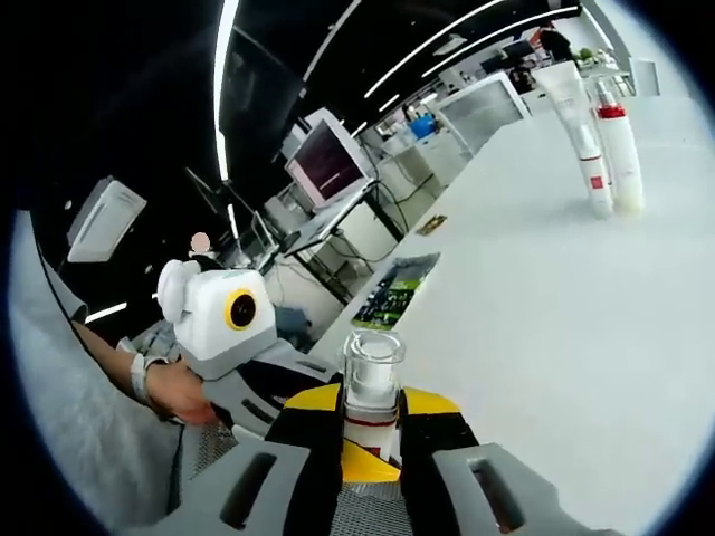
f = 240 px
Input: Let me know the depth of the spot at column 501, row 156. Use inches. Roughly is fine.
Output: From the lens, the spot at column 501, row 156 is about 20 in away.
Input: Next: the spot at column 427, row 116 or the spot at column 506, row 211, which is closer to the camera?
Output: Of the spot at column 427, row 116 and the spot at column 506, row 211, the lower depth value goes to the spot at column 506, row 211.
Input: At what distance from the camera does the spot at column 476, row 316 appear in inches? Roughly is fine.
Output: In this image, the depth of the spot at column 476, row 316 is roughly 9 in.
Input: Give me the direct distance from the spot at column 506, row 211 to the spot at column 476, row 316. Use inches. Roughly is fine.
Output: Measured point to point, the spot at column 506, row 211 and the spot at column 476, row 316 are 8 in apart.
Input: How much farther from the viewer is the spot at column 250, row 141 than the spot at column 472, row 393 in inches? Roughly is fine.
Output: Seen from the camera, the spot at column 250, row 141 lies further off than the spot at column 472, row 393 by about 19 in.
